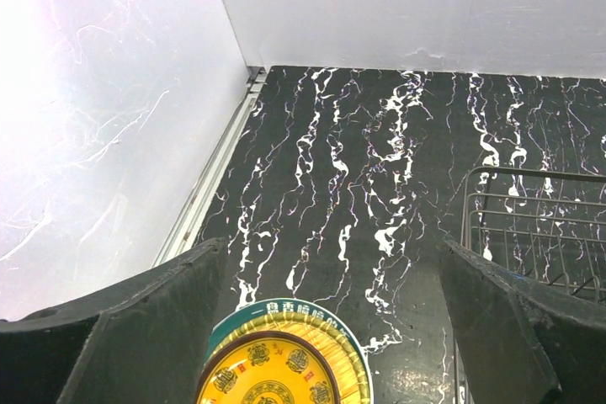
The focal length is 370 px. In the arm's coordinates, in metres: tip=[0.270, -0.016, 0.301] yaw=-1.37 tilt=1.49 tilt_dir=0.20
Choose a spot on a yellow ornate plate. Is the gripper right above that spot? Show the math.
Yellow ornate plate: pixel (268, 369)
Where the gripper would land: (358, 372)
Offset right in the picture ≈ -0.093 m
Offset up in the picture ≈ 0.005 m
Picture right, in the arm's axes = (cos(yaw), sin(yaw)) = (cos(-1.37), sin(-1.37)) = (0.199, -0.980)
Picture up, in the arm's axes = (-sin(yaw), cos(yaw)) = (0.980, 0.199)
Move = offset right · picture right + offset up · picture up = -0.093 · (0.199, -0.980) + 0.005 · (0.980, 0.199) = (-0.014, 0.092) m
New position = tip + move = (0.270, -0.016) + (-0.014, 0.092) = (0.256, 0.076) m
Distance to move = √((-0.014)² + 0.092²) = 0.093 m
Lined up (within 0.02 m)? 0.093 ≥ 0.02, so no
